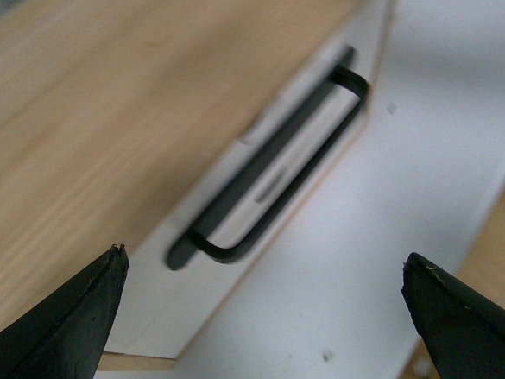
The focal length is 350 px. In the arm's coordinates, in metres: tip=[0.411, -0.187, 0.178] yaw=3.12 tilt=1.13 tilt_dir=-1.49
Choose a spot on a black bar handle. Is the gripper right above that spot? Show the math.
Black bar handle: pixel (216, 254)
Going straight down, the gripper lands at: (296, 357)
Error right in the image ≈ -0.036 m
Error up in the image ≈ 0.035 m
Image right, in the arm's axes = (cos(yaw), sin(yaw)) = (cos(3.12), sin(3.12)) = (-1.000, 0.022)
Image up, in the arm's axes = (-sin(yaw), cos(yaw)) = (-0.022, -1.000)
Move = error right * image right + error up * image up = -0.036 * (-1.000, 0.022) + 0.035 * (-0.022, -1.000) = (0.035, -0.036) m
Goal = tip + move = (0.411, -0.187) + (0.035, -0.036) = (0.446, -0.223) m
Distance to move = sqrt(0.035^2 + (-0.036)^2) = 0.050 m
Lined up (within 0.02 m)? 0.050 >= 0.02, so no
